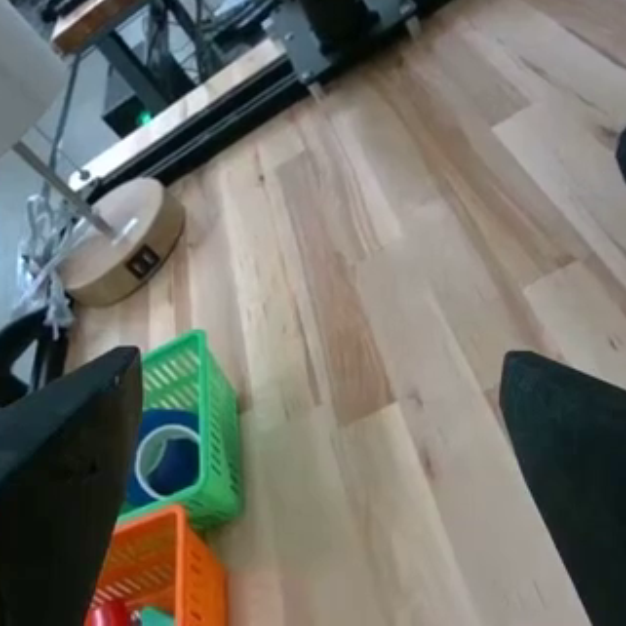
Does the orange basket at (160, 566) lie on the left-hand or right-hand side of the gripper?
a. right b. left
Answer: b.
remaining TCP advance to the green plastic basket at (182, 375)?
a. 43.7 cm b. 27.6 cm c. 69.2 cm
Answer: b.
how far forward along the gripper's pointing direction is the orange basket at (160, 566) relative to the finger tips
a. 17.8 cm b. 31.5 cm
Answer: a.
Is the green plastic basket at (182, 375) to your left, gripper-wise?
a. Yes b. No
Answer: a.
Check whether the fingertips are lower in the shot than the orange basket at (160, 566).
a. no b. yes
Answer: a.
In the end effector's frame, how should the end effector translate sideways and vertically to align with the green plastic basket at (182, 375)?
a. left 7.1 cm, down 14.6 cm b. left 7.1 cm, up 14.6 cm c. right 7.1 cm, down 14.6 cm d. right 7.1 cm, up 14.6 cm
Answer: a.
